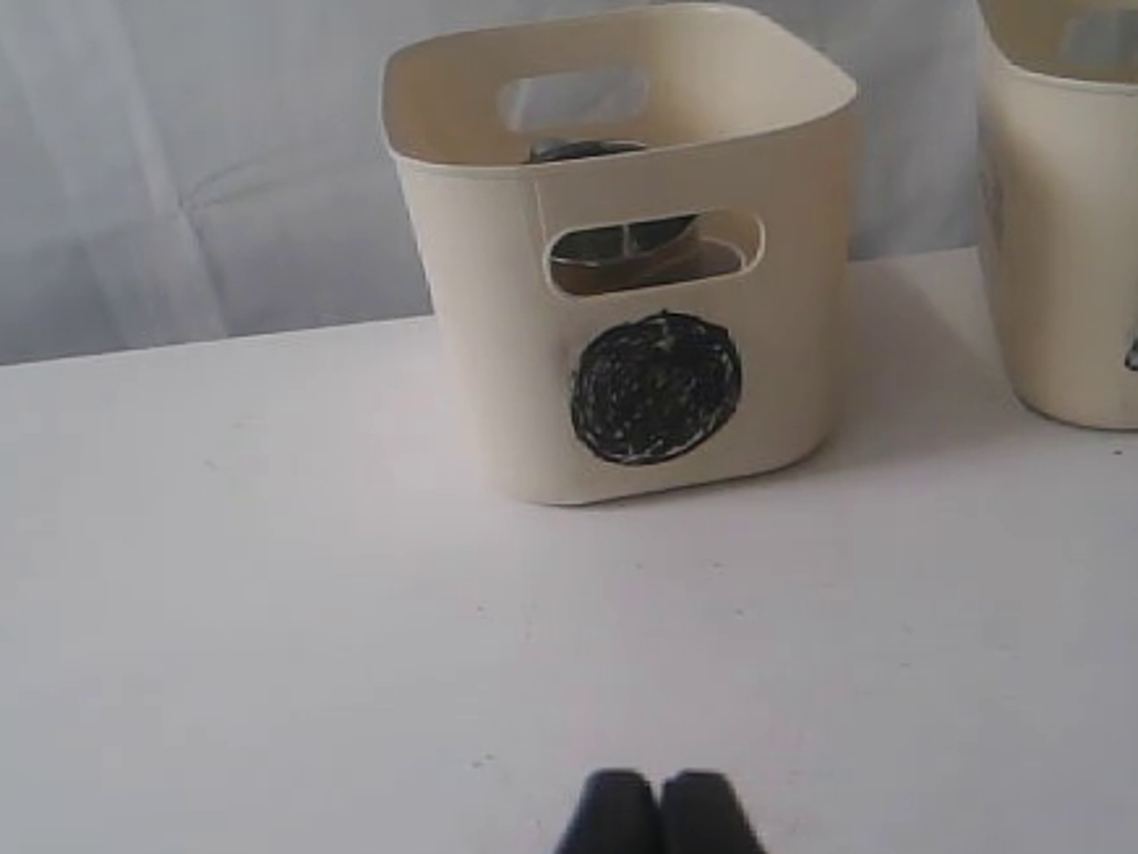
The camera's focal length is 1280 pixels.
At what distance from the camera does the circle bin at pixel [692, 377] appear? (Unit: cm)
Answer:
about 49.1 centimeters
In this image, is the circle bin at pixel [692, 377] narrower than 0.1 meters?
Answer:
no
